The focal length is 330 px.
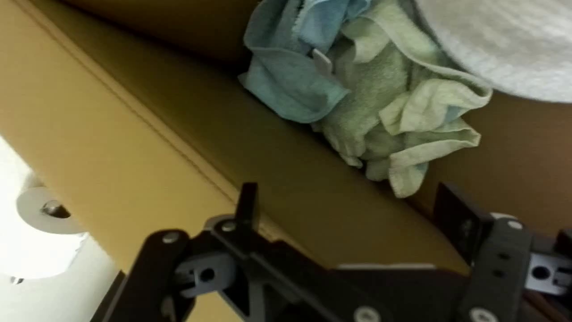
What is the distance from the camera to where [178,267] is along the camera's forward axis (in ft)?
0.32

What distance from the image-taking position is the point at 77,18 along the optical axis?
0.23 meters

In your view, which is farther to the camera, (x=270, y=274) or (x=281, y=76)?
(x=281, y=76)

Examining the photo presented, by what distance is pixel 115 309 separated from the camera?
80 mm

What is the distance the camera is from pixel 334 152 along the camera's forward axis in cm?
37.0

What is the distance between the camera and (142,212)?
0.612 ft

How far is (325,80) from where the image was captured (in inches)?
12.23

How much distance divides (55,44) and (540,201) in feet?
1.33

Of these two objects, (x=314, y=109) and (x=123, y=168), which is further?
(x=314, y=109)

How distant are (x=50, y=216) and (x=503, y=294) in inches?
24.44

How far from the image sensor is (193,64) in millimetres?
314

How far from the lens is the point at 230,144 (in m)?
0.21

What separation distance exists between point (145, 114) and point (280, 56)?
0.19 metres

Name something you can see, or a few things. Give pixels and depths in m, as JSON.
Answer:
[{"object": "toilet paper roll", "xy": [48, 209], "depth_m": 0.530}, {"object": "raised armrest", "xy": [134, 170], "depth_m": 0.185}]

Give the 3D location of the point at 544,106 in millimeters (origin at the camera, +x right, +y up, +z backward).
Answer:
(223, 48, -285)

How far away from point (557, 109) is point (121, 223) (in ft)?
1.15

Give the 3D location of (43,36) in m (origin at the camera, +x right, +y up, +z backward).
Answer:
(-0.149, 0.076, -0.199)

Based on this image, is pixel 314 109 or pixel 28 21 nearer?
pixel 28 21
